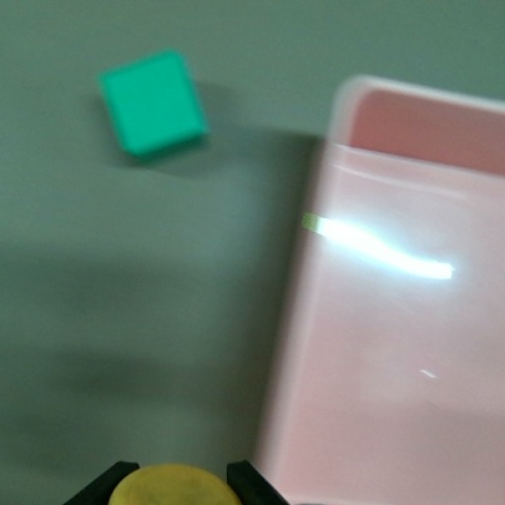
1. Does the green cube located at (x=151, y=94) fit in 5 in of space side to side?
yes
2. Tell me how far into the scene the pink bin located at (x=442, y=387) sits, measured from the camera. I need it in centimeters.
about 35.3 cm
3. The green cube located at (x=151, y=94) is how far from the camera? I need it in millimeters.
about 280 mm
